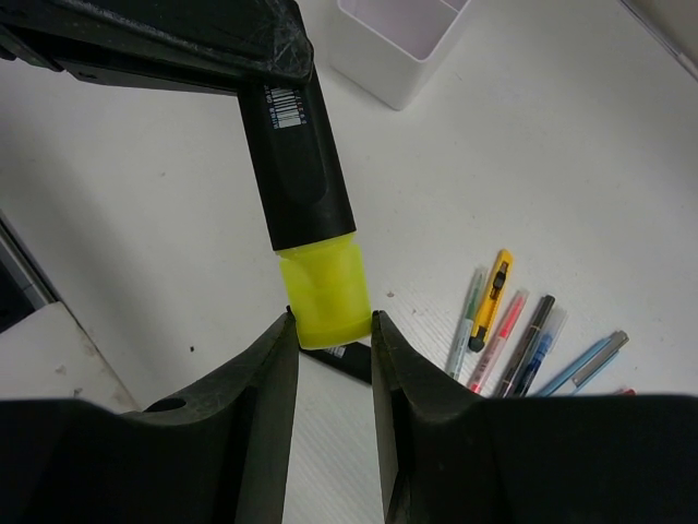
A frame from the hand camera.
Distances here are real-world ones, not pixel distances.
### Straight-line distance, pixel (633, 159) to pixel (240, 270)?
About 432 millimetres

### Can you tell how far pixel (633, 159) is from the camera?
About 467 millimetres

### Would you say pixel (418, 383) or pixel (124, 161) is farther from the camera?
Pixel (124, 161)

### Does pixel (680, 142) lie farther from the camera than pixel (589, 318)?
Yes

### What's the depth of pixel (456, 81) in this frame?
About 453 millimetres

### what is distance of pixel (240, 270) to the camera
About 354 millimetres

